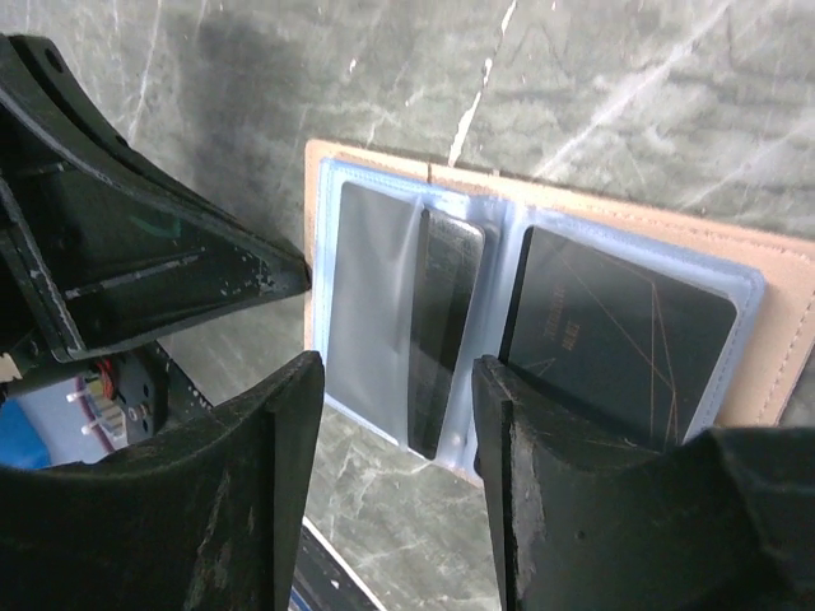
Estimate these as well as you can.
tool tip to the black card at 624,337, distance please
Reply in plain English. Close to 2.4 inches.
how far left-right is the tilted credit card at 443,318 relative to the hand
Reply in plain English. That's 0.4 inches right.
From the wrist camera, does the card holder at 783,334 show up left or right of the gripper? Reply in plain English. Right, I think.
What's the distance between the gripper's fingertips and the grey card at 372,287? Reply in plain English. Around 1.3 inches, I'd say.
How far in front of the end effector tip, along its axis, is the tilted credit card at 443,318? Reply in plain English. 0.5 inches.
